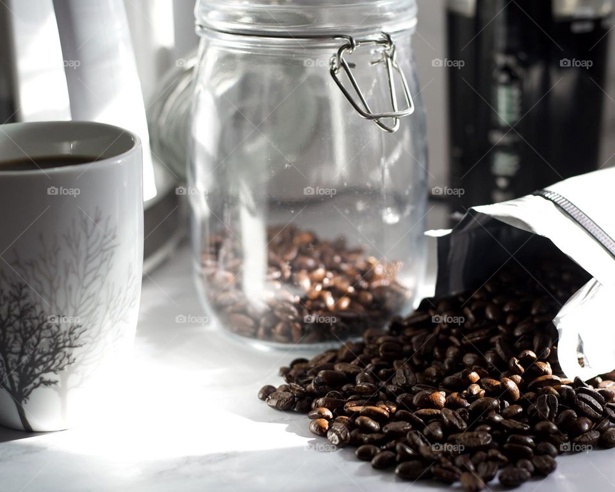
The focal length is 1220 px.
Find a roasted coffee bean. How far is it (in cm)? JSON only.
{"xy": [471, 439], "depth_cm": 37.0}
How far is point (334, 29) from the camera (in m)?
0.422
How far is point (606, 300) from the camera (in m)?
0.403
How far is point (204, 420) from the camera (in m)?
0.406
